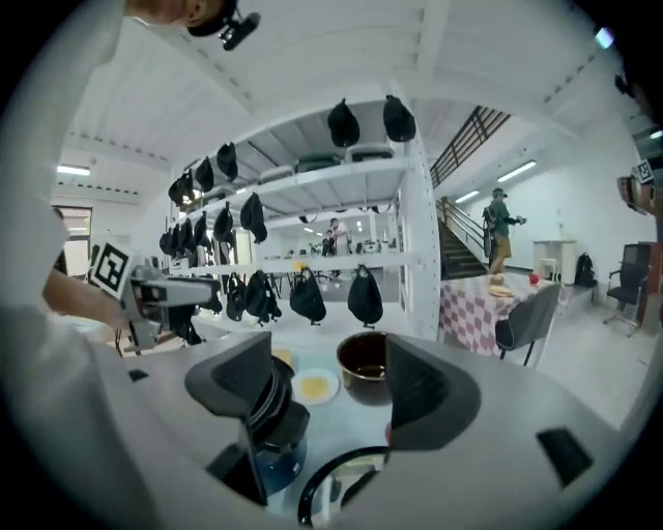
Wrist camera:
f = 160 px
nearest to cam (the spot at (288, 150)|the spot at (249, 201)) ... the spot at (249, 201)
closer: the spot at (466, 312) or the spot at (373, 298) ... the spot at (373, 298)
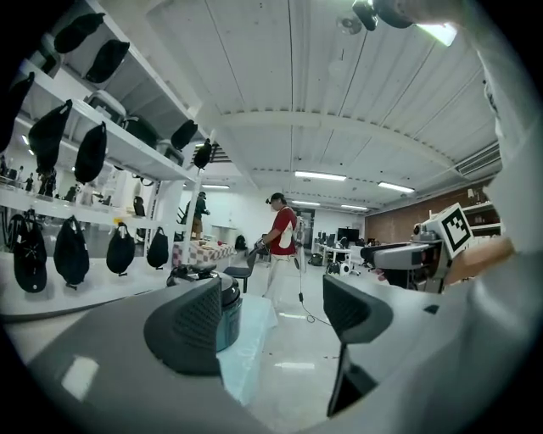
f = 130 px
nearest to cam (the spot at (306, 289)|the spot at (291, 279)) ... the spot at (306, 289)
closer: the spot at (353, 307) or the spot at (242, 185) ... the spot at (353, 307)
